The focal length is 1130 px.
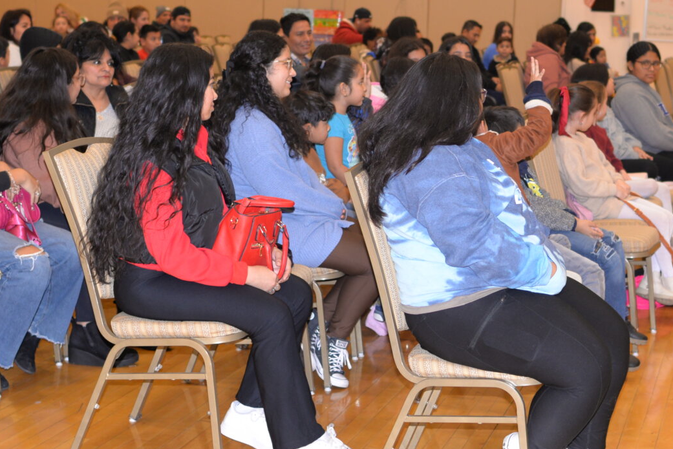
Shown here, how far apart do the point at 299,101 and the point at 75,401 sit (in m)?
1.32

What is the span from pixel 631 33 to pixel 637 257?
9676 millimetres

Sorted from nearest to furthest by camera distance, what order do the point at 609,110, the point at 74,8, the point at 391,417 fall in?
the point at 391,417 → the point at 609,110 → the point at 74,8

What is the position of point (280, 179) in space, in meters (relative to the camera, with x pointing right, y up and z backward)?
(-0.18, 0.15, -3.73)

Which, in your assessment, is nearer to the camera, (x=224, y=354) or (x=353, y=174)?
(x=353, y=174)

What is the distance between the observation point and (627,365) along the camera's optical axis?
307cm

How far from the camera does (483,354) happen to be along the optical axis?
288 centimetres

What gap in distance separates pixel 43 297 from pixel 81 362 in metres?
0.32

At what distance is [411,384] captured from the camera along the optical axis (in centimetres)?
403

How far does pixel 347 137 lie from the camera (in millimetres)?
4550

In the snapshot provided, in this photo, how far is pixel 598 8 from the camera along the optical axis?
44.1 feet

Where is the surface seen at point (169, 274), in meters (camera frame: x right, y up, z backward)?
(-0.46, -0.14, -3.23)

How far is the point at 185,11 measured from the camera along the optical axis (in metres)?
10.9

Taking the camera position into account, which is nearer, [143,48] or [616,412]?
[616,412]

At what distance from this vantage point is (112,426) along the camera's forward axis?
3.63 metres

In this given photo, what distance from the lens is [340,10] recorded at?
14173 millimetres

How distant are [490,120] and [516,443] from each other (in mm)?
1419

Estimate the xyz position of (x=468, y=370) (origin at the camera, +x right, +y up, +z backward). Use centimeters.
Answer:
(34, -38, -292)

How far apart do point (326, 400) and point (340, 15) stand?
10.7 m

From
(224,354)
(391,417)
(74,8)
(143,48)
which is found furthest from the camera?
(74,8)

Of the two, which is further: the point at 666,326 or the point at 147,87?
the point at 666,326

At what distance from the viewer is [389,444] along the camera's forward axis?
2.94 m

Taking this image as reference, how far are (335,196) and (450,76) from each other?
1.25m
